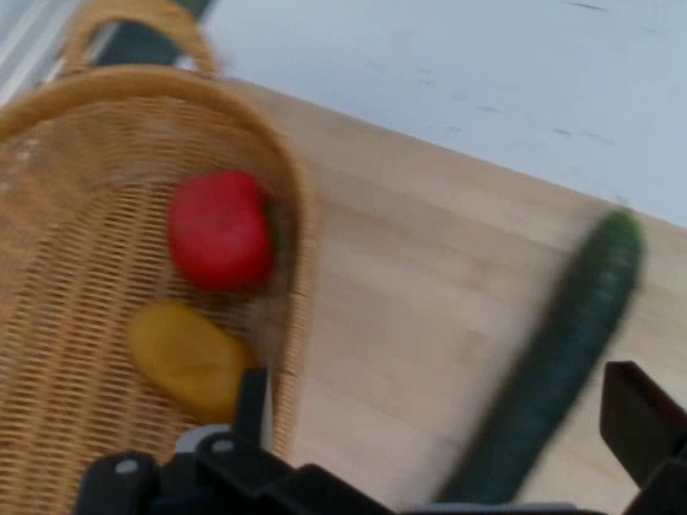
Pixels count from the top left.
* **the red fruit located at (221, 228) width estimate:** 61 mm.
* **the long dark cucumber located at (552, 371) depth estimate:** 404 mm.
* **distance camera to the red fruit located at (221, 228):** 428 mm.
